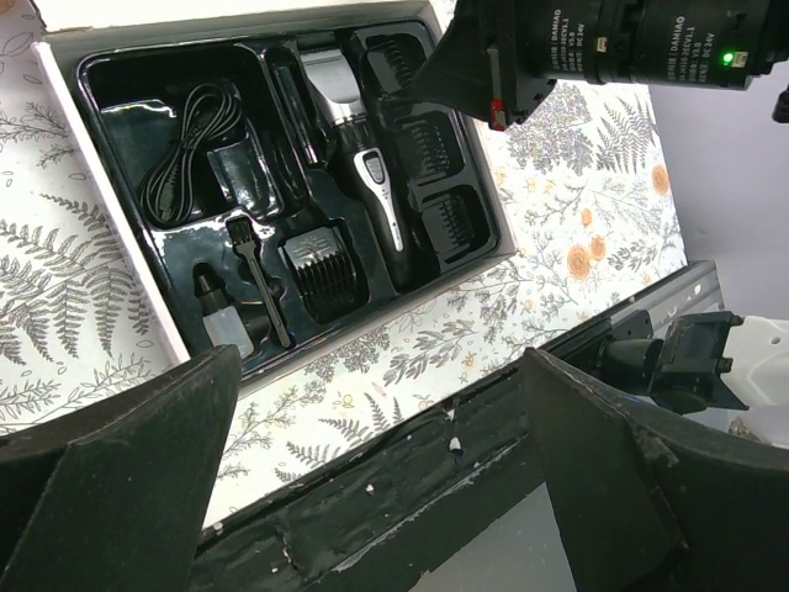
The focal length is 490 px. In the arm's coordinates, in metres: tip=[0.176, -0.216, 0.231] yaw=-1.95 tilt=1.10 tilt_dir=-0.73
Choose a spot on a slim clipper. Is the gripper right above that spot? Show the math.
Slim clipper: at (363, 178)
Going straight down, the gripper lands at: (206, 357)
Offset right in the picture ≈ 0.087 m
Offset up in the picture ≈ 0.125 m
Picture right, in the arm's axes = (cos(yaw), sin(yaw)) = (cos(-1.95), sin(-1.95)) = (-0.370, -0.929)
Picture up, in the arm's axes = (-sin(yaw), cos(yaw)) = (0.929, -0.370)
Move = offset right × picture right + offset up × picture up = 0.087 × (-0.370, -0.929) + 0.125 × (0.929, -0.370) = (0.084, -0.127) m
New position = tip + move = (0.176, -0.216) + (0.084, -0.127) = (0.260, -0.343) m
Distance to move = √(0.084² + (-0.127)²) = 0.152 m
Lined up (within 0.02 m)? 0.152 ≥ 0.02, so no
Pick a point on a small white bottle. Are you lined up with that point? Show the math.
Small white bottle: at (226, 329)
Going straight down, the gripper lands at: (206, 357)
Offset right in the picture ≈ -0.003 m
Offset up in the picture ≈ 0.016 m
Picture right, in the arm's axes = (cos(yaw), sin(yaw)) = (cos(-1.95), sin(-1.95)) = (-0.370, -0.929)
Picture up, in the arm's axes = (-sin(yaw), cos(yaw)) = (0.929, -0.370)
Move = offset right × picture right + offset up × picture up = -0.003 × (-0.370, -0.929) + 0.016 × (0.929, -0.370) = (0.016, -0.003) m
New position = tip + move = (0.176, -0.216) + (0.016, -0.003) = (0.192, -0.219) m
Distance to move = √(0.016² + (-0.003)²) = 0.016 m
Lined up (within 0.02 m)? 0.016 < 0.02, so yes
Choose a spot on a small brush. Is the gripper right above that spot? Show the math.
Small brush: at (239, 227)
Going straight down, the gripper lands at: (206, 357)
Offset right in the picture ≈ 0.003 m
Offset up in the picture ≈ 0.077 m
Picture right, in the arm's axes = (cos(yaw), sin(yaw)) = (cos(-1.95), sin(-1.95)) = (-0.370, -0.929)
Picture up, in the arm's axes = (-sin(yaw), cos(yaw)) = (0.929, -0.370)
Move = offset right × picture right + offset up × picture up = 0.003 × (-0.370, -0.929) + 0.077 × (0.929, -0.370) = (0.070, -0.031) m
New position = tip + move = (0.176, -0.216) + (0.070, -0.031) = (0.246, -0.247) m
Distance to move = √(0.070² + (-0.031)²) = 0.077 m
Lined up (within 0.02 m)? 0.077 ≥ 0.02, so no
